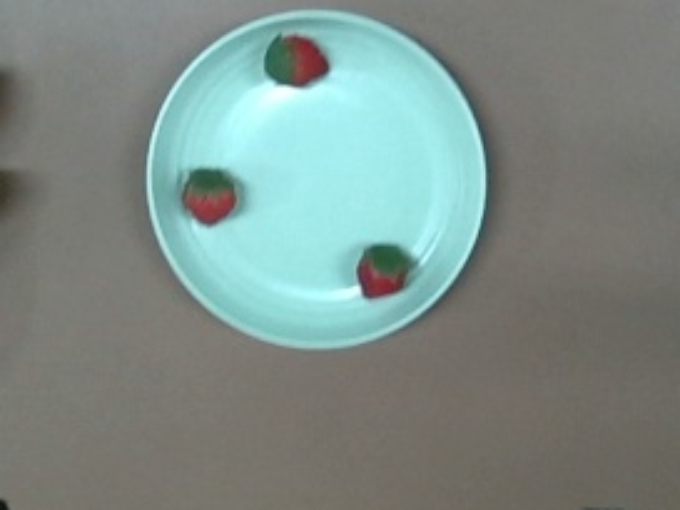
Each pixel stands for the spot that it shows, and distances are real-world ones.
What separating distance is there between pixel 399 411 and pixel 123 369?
0.584 ft

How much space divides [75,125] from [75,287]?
0.336 feet

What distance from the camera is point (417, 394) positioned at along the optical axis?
61.1cm

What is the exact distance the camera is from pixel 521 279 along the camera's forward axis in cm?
59.0

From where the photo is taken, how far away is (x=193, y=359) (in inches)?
24.34

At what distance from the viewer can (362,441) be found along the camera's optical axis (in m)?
0.62

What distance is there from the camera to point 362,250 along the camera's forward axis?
0.59 metres

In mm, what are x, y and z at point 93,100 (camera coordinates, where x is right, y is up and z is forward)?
(-150, 95, 587)

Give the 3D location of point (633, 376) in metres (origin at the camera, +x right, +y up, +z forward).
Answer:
(0.182, -0.075, 0.598)

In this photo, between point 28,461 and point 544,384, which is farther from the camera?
point 28,461

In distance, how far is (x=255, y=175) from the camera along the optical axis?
0.59m

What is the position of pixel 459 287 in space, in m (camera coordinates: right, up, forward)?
(0.074, -0.019, 0.594)

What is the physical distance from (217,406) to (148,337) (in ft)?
0.21

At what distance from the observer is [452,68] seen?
0.57m

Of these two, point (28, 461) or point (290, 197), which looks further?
point (28, 461)

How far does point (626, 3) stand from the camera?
0.55m

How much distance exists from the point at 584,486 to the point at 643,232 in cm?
16.6

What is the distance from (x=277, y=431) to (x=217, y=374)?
0.174 feet

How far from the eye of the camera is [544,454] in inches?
24.13

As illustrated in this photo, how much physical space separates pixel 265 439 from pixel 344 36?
260 millimetres

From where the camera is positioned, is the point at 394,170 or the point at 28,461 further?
the point at 28,461
